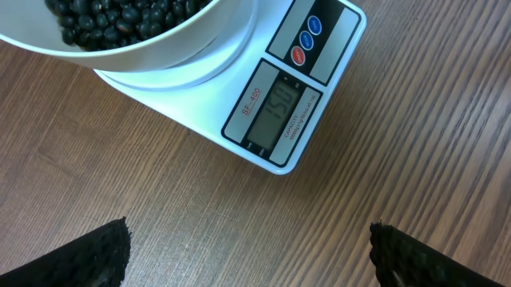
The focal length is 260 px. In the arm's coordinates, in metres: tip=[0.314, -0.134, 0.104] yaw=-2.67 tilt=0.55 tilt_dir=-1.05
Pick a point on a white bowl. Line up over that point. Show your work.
White bowl: pixel (29, 24)
Spot straight below the gripper: (259, 198)
Error right in the picture ≈ -0.133 m
Error up in the picture ≈ 0.107 m
Picture right, in the arm's axes = (cos(yaw), sin(yaw)) = (cos(-2.67), sin(-2.67)) = (-0.891, -0.454)
Picture up, in the arm's axes = (-sin(yaw), cos(yaw)) = (0.454, -0.891)
Move = error right × picture right + error up × picture up = -0.133 × (-0.891, -0.454) + 0.107 × (0.454, -0.891) = (0.167, -0.035) m
New position = tip + move = (0.314, -0.134) + (0.167, -0.035) = (0.481, -0.169) m
Distance to move = √(0.167² + (-0.035)²) = 0.171 m
Lined up before moving (within 0.02 m)? 0.171 ≥ 0.02, so no
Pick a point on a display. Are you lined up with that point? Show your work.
Display: pixel (279, 106)
Spot straight below the gripper: (259, 198)
Error right in the picture ≈ 0.016 m
Error up in the picture ≈ 0.073 m
Picture right, in the arm's axes = (cos(yaw), sin(yaw)) = (cos(-2.67), sin(-2.67)) = (-0.891, -0.454)
Picture up, in the arm's axes = (-sin(yaw), cos(yaw)) = (0.454, -0.891)
Move = error right × picture right + error up × picture up = 0.016 × (-0.891, -0.454) + 0.073 × (0.454, -0.891) = (0.019, -0.072) m
New position = tip + move = (0.314, -0.134) + (0.019, -0.072) = (0.333, -0.206) m
Distance to move = √(0.019² + (-0.072)²) = 0.074 m
Lined up (within 0.02 m)? 0.074 ≥ 0.02, so no
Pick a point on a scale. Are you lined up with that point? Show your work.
Scale: pixel (247, 92)
Spot straight below the gripper: (259, 198)
Error right in the picture ≈ -0.009 m
Error up in the picture ≈ 0.082 m
Picture right, in the arm's axes = (cos(yaw), sin(yaw)) = (cos(-2.67), sin(-2.67)) = (-0.891, -0.454)
Picture up, in the arm's axes = (-sin(yaw), cos(yaw)) = (0.454, -0.891)
Move = error right × picture right + error up × picture up = -0.009 × (-0.891, -0.454) + 0.082 × (0.454, -0.891) = (0.045, -0.069) m
New position = tip + move = (0.314, -0.134) + (0.045, -0.069) = (0.359, -0.203) m
Distance to move = √(0.045² + (-0.069)²) = 0.082 m
Lined up (within 0.02 m)? 0.082 ≥ 0.02, so no
